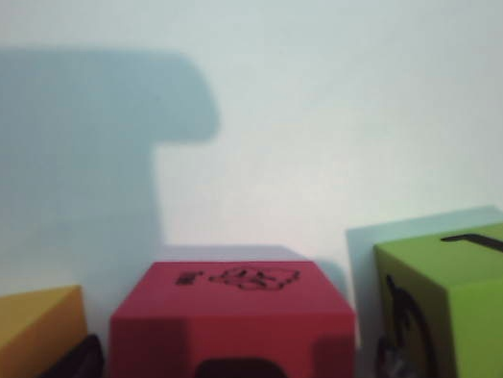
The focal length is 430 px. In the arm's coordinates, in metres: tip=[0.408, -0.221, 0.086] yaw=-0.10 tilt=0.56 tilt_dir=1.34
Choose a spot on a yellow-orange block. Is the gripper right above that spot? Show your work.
Yellow-orange block: pixel (32, 328)
Where the gripper would land: (237, 353)
Gap right in the picture ≈ -0.047 m
Gap up in the picture ≈ 0.001 m
Picture right, in the arm's axes = (cos(yaw), sin(yaw)) = (cos(-0.10), sin(-0.10)) = (0.995, -0.100)
Picture up, in the arm's axes = (-sin(yaw), cos(yaw)) = (0.100, 0.995)
Move = gap right × picture right + gap up × picture up = -0.047 × (0.995, -0.100) + 0.001 × (0.100, 0.995) = (-0.047, 0.006) m
Target = tip + move = (0.408, -0.221) + (-0.047, 0.006) = (0.361, -0.215) m
Distance to move = √((-0.047)² + 0.006²) = 0.047 m
Lined up (within 0.02 m)? 0.047 ≥ 0.02, so no
